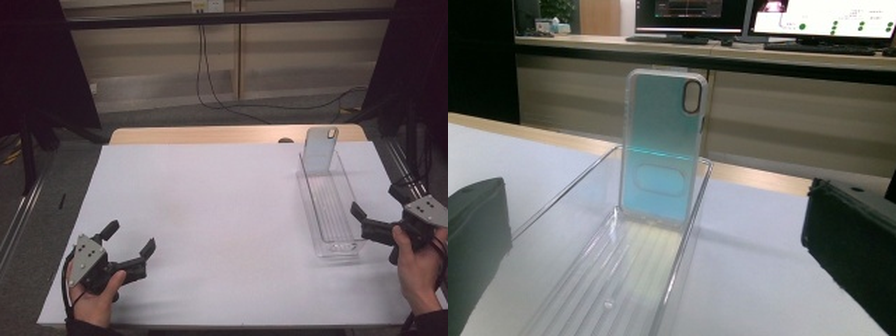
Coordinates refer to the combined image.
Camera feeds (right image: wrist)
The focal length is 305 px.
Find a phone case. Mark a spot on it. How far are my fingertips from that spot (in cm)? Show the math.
Where the fingertips would meet: pixel (651, 185), depth ≈ 11.2 cm
Phone case: pixel (665, 150), depth ≈ 29.1 cm
Ahead = object depth − fingertip depth = 29.1 − 11.2 = 17.9 cm
Right of the fingertips ≈ 2.7 cm
Down from the fingertips ≈ -2.3 cm
Total distance = √(ahead² + right² + down²) = √(17.9² + 2.7² + (-2.3)²) = 18.2 cm
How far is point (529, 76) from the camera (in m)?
1.70
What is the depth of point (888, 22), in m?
1.30
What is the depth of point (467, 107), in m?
1.20
